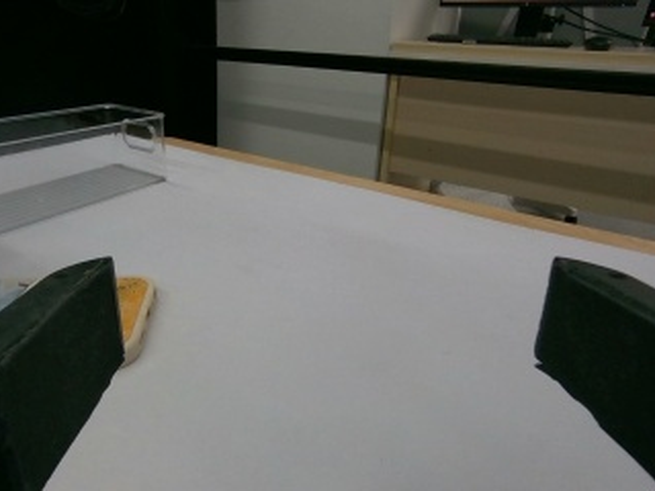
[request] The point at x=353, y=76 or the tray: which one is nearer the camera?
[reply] Pretty sure it's the tray.
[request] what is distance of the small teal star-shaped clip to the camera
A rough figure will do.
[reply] I can't tell, because I don't see any small teal star-shaped clip.
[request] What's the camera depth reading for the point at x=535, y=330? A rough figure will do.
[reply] Maybe 278 millimetres.
